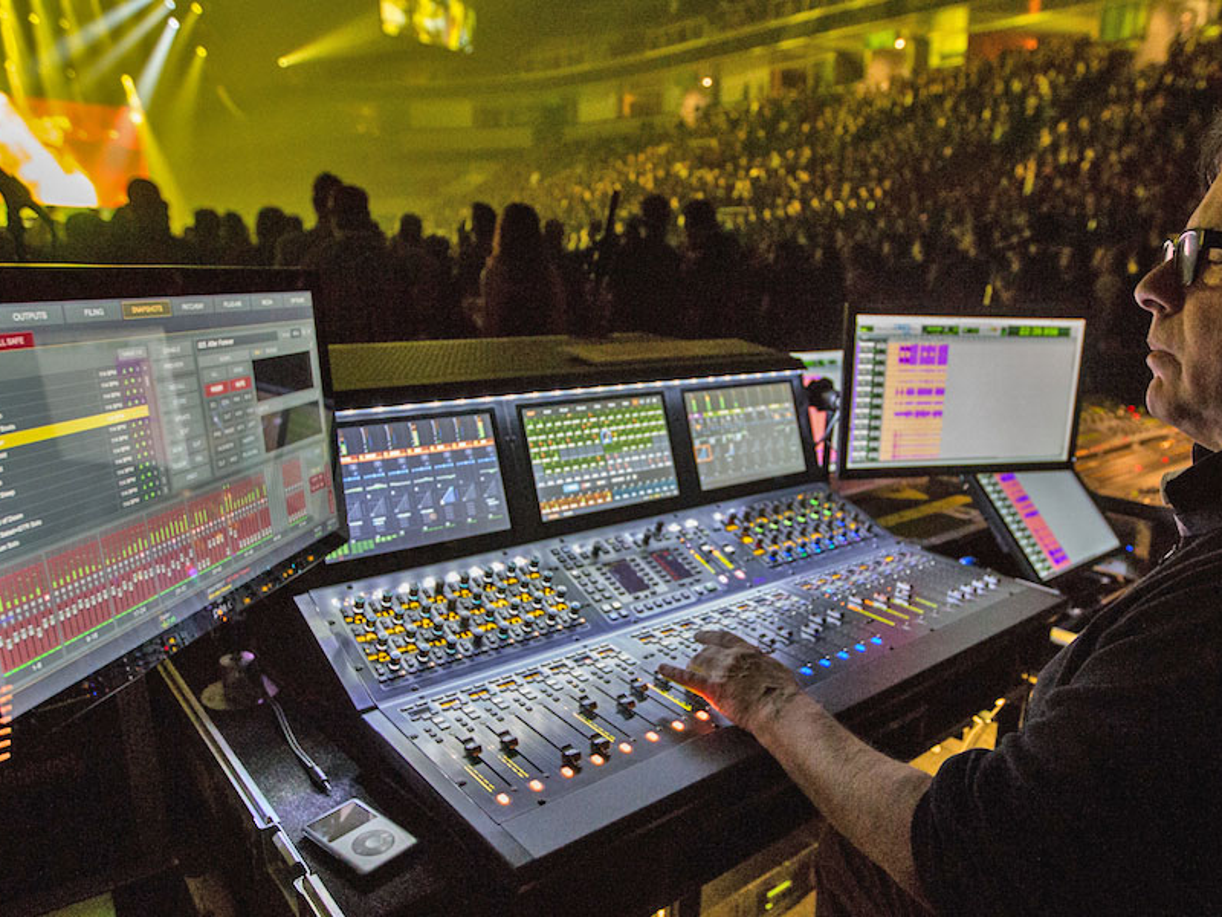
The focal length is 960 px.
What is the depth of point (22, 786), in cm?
102.7
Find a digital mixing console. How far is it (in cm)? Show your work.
Position in the image: (614, 590)
Opposite edges: (289, 624), (1048, 590)
Apparent size = sqrt((1048 - 289)^2 + (624 - 590)^2) = 760 px
Physical size ≈ 98.9 cm
Distance = focal length * physical size / apparent size = 960 * 98.9 / 760 = 124.9 cm
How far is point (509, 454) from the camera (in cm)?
134.1
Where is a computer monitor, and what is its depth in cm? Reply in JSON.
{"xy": [96, 460], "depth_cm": 83.3}
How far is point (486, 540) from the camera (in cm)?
129.0
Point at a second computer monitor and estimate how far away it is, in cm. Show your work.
Position in the image: (956, 393)
Opposite edges: (842, 402), (1076, 384)
Apparent size = sqrt((1076 - 842)^2 + (402 - 384)^2) = 235 px
Physical size ≈ 41.6 cm
Distance = focal length * physical size / apparent size = 960 * 41.6 / 235 = 169.9 cm
